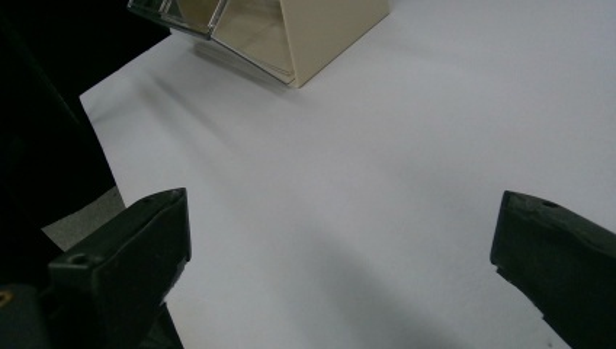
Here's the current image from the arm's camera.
Question: Which of the spot at pixel (x=454, y=188) or the spot at pixel (x=148, y=218) is the shorter distance from the camera?
Answer: The spot at pixel (x=148, y=218)

Question: Give the range difference of the spot at pixel (x=427, y=57) relative to the spot at pixel (x=536, y=133). Use centimeters.
Answer: About 7.7 centimetres

Question: Looking at this photo, what's the depth of the spot at pixel (x=465, y=22) in centimeters?
Answer: About 26.4 centimetres

Question: Along the viewing direction, how far away is the spot at pixel (x=76, y=239) in centimeters?
Answer: About 138.0 centimetres

Question: How far away from the viewer does the spot at pixel (x=532, y=205) sit in centimeters?
Answer: About 7.1 centimetres

Question: Q: distance between the spot at pixel (x=76, y=239) and the spot at pixel (x=465, y=22) in centimeters?
Answer: About 165.6 centimetres

Question: Please give distance of the spot at pixel (x=148, y=218) from the spot at pixel (x=536, y=133). Use centimeters.
Answer: About 19.7 centimetres

